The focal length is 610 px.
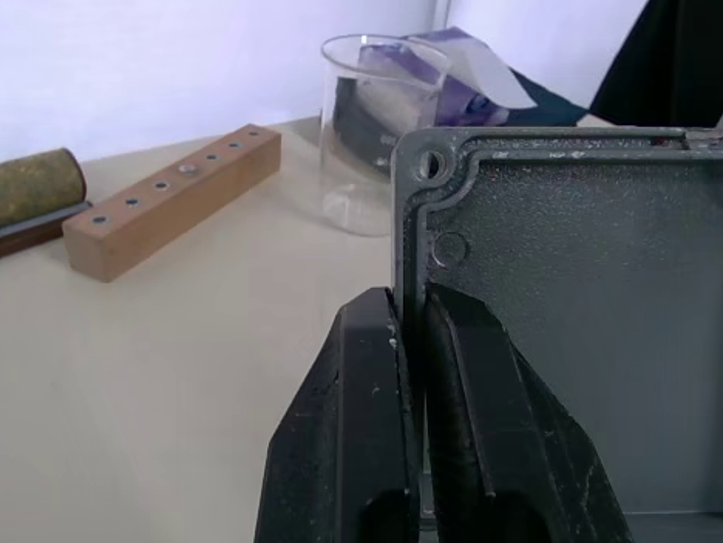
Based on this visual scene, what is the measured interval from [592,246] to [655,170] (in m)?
0.016

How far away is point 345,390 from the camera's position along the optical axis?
6.7 centimetres

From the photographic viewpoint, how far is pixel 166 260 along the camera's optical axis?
0.395 m

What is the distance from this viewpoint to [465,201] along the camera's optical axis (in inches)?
3.98

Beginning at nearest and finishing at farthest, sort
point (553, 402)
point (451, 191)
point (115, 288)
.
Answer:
point (553, 402), point (451, 191), point (115, 288)

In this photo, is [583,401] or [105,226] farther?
[105,226]

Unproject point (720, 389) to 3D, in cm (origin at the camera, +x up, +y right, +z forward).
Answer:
(-2.1, 6.4, 10.9)

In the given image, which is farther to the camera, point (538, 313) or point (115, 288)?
point (115, 288)

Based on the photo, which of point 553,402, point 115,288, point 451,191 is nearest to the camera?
point 553,402

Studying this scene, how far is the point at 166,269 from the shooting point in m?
0.386

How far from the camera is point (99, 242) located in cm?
36.1

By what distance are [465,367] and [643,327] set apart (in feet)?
0.173

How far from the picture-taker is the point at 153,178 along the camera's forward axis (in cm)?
42.1

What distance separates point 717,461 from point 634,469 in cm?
1.5

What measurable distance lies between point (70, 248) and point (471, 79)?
0.332 meters

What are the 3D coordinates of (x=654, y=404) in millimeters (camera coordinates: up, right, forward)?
(-23, 52, 109)

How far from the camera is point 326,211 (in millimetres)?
449

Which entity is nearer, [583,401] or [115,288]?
[583,401]

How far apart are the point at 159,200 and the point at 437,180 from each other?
34.5cm

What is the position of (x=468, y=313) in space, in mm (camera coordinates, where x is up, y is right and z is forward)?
(-6, 14, 81)

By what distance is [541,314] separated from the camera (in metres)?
0.106

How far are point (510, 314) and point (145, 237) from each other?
33.2 cm

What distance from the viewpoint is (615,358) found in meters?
0.108
